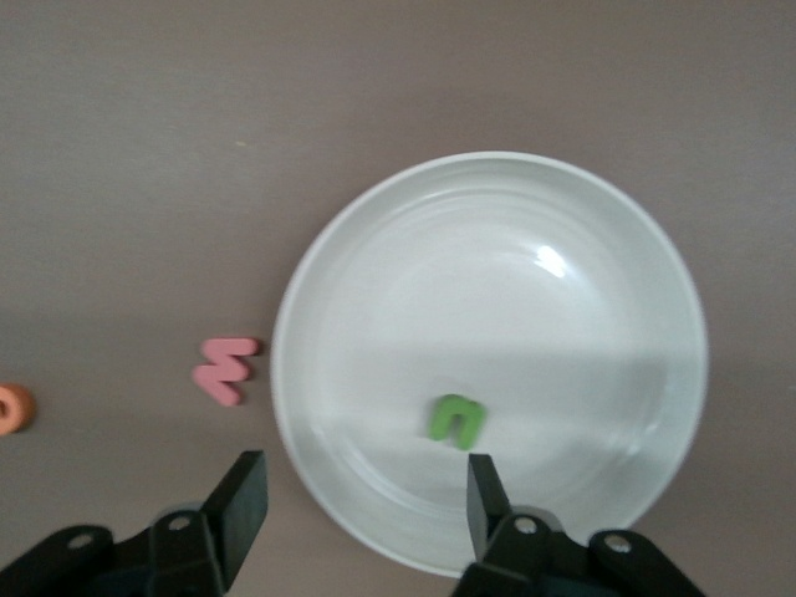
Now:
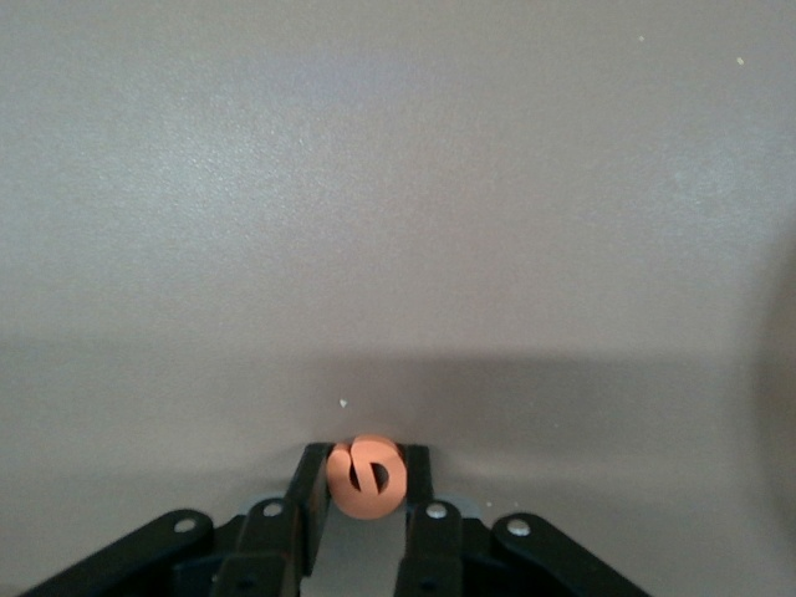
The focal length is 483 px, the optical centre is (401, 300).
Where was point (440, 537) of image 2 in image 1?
on the gripper
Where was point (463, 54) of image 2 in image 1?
[50, 133]
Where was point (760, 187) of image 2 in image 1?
[255, 228]
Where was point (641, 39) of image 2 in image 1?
[171, 125]
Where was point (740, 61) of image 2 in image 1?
[241, 144]
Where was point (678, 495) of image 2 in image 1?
[203, 431]
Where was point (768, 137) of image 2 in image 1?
[259, 194]
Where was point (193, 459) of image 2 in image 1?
out of view
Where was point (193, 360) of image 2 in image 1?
out of view
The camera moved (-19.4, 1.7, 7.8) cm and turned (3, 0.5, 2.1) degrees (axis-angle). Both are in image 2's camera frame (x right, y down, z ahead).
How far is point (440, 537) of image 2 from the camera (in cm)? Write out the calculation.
In image 1: it moves with the camera, so can't triangulate
Estimated depth: about 10.7 cm
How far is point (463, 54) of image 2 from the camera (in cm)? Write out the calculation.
In image 1: (50, 133)
Lens distortion: small
Corrected for the turn = (50, 133) rotated by (-3, -0.5, -2.1) degrees = (44, 173)
Parallax in x = 44 - 463 = -419 px
Pixels from centre = 44 - 401 = -357 px
Depth = (focal length * move right - pixels from centre * move ahead) / parallax = (483 * (-19.4) - (-357) * 7.8) / (-419) = (-9370.2 - (-2784.6)) / (-419) = -6585.6 / (-419) = 15.7 cm
